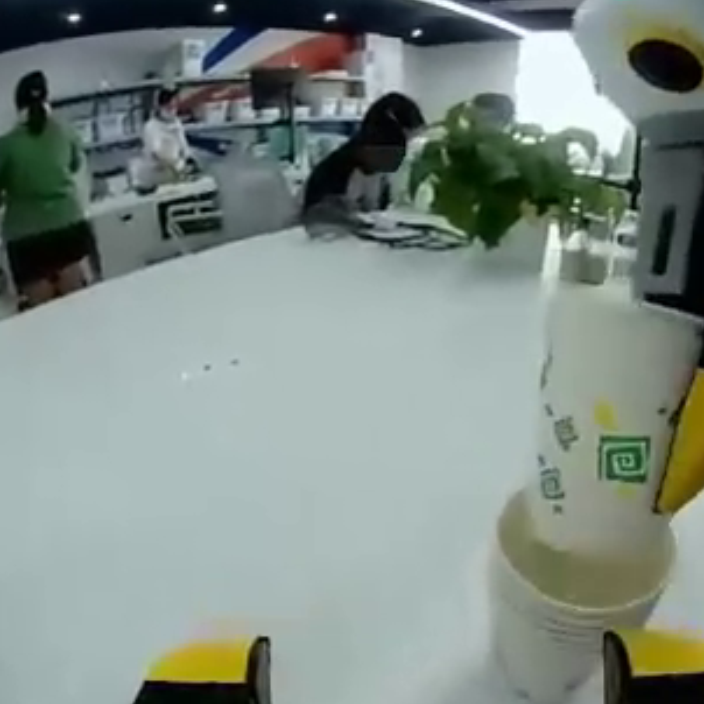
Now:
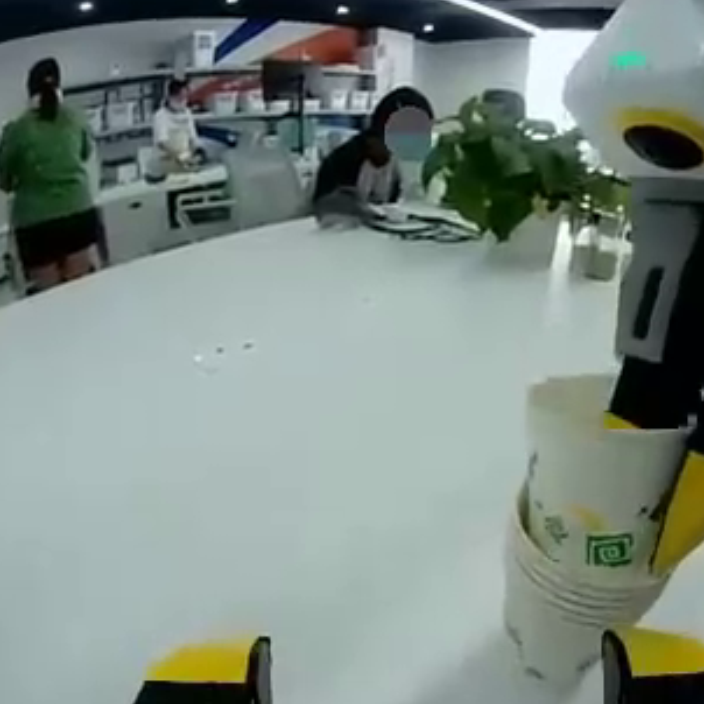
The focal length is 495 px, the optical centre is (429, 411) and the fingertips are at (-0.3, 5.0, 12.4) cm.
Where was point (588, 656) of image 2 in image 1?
[577, 675]
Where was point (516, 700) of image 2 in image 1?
out of view
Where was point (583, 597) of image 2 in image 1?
[571, 616]
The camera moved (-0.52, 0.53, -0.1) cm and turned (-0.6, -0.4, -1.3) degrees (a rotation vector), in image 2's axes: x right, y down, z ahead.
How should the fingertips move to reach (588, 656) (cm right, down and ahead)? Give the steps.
Same point in image 1: (577, 675)
Lens distortion: too large to triangulate
Estimated depth ≈ 20.4 cm
Right of the camera ≈ 7.5 cm
Down from the camera ≈ 11.5 cm
Offset = (right, down, depth) − fingertips = (7.5, 11.5, 20.4) − (-0.3, 5.0, 12.4) = (7.8, 6.5, 8.0) cm
Would the fingertips close on that exact spot? no
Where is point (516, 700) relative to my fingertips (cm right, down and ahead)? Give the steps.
Same point in image 1: out of view, so can't triangulate
Estimated depth ≈ 22.2 cm
Right of the camera ≈ 4.5 cm
Down from the camera ≈ 15.0 cm
Offset = (right, down, depth) − fingertips = (4.5, 15.0, 22.2) − (-0.3, 5.0, 12.4) = (4.8, 10.0, 9.8) cm
Would the fingertips close on that exact spot? no
